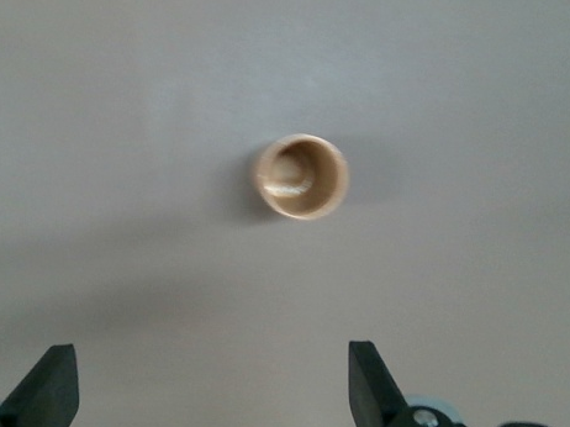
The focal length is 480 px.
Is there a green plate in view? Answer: no
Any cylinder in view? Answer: yes
